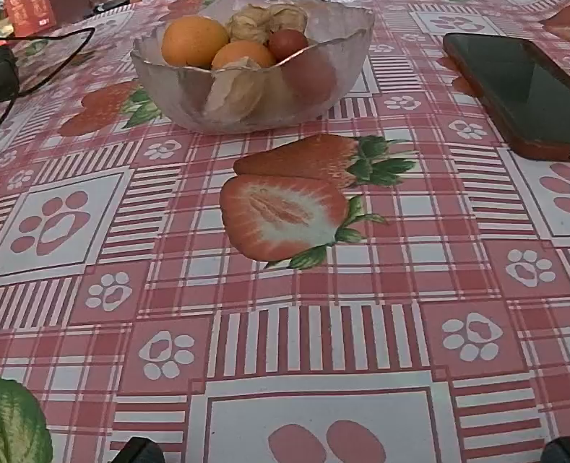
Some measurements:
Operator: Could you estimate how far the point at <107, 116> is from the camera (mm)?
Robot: 271 mm
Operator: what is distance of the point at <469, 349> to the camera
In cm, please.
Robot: 12.1 cm
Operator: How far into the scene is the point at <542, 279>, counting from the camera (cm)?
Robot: 13.7 cm
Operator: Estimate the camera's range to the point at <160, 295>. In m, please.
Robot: 0.153 m
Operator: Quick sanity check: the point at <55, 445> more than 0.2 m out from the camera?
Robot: no
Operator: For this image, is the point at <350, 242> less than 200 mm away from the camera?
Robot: yes
